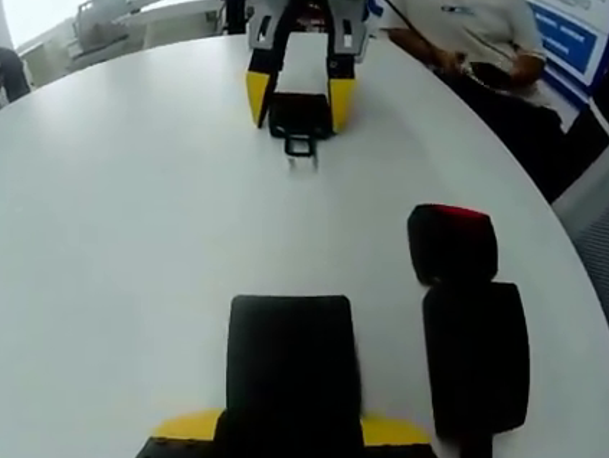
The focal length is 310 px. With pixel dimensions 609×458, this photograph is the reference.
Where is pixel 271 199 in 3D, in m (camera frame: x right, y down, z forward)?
(-0.021, -0.019, 0.199)

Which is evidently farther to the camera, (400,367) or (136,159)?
(136,159)

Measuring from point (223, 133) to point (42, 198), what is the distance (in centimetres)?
17.7

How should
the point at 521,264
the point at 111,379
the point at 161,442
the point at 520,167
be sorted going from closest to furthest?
the point at 161,442, the point at 111,379, the point at 521,264, the point at 520,167

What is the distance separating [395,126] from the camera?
28.1 cm

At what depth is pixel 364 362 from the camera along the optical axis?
0.433 feet

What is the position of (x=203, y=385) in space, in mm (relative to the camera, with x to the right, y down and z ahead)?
(-45, 70, 119)

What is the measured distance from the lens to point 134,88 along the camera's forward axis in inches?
13.59

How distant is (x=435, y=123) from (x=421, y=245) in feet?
0.674

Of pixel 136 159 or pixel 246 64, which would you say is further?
pixel 246 64

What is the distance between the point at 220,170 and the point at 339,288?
0.124 m

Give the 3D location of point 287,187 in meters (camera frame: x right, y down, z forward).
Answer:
(-0.011, -0.028, 0.207)

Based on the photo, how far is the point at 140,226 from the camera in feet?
0.584

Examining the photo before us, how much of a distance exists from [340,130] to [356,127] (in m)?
0.018

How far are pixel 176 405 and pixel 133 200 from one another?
5.74 inches

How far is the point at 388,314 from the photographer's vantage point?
150 millimetres

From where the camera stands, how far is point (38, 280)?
0.145m

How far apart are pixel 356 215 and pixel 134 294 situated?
14.2 cm

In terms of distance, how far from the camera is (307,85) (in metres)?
0.333

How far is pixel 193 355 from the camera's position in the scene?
0.128 metres

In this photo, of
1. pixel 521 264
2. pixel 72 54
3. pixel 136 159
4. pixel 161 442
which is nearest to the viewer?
pixel 161 442

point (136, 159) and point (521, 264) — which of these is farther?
point (136, 159)

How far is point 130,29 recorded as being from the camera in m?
1.658
